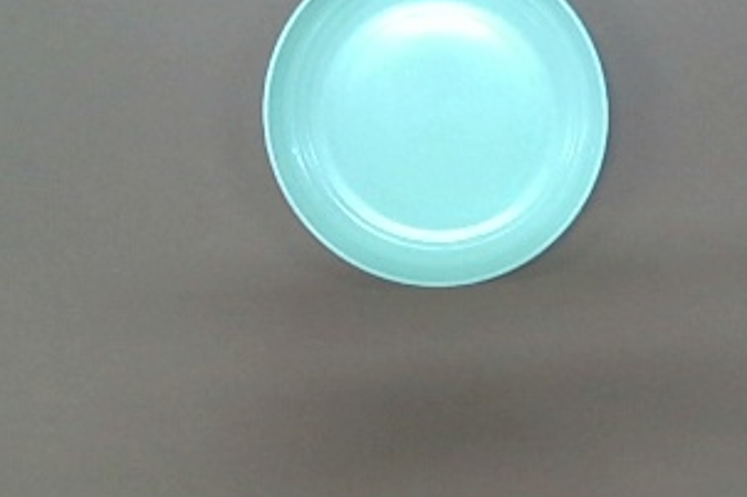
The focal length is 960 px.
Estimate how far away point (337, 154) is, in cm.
56.8
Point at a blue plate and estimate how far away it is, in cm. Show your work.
Position in the image: (431, 85)
Opposite edges: (265, 113), (607, 113)
Span in the image = 607 − 265 = 342 px
Real span ≈ 19.5 cm
Distance = focal length × real span ÷ span in the image = 960 × 19.5 ÷ 342 = 54.7 cm
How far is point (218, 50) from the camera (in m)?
0.567
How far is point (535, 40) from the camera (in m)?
0.552
